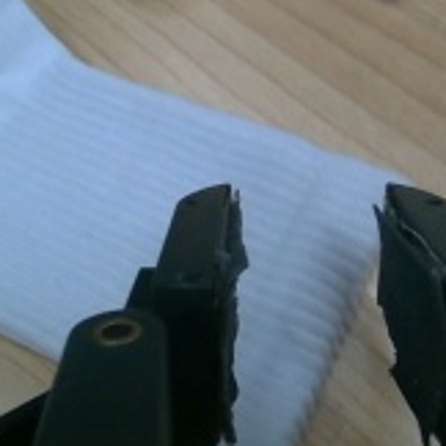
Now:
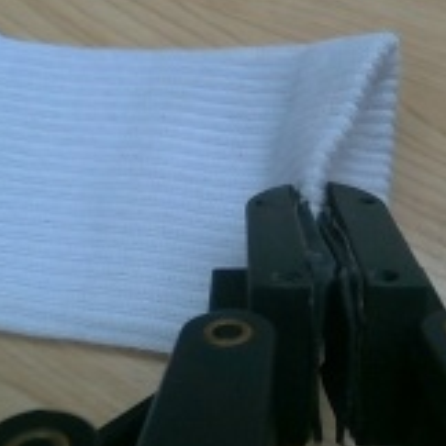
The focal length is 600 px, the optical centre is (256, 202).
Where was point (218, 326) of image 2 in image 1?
on the gripper
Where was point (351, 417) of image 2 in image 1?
on the gripper
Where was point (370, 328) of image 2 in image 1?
on the gripper
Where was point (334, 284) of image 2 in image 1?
on the gripper
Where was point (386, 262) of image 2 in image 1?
on the gripper
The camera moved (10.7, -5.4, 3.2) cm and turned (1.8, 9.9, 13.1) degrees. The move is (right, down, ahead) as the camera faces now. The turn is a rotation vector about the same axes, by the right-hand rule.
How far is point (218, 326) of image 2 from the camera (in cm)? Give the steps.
Same point in image 1: it moves with the camera, so can't triangulate
Depth ≈ 7.3 cm
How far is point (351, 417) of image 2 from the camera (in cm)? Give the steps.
Same point in image 1: it moves with the camera, so can't triangulate
Depth ≈ 7.9 cm
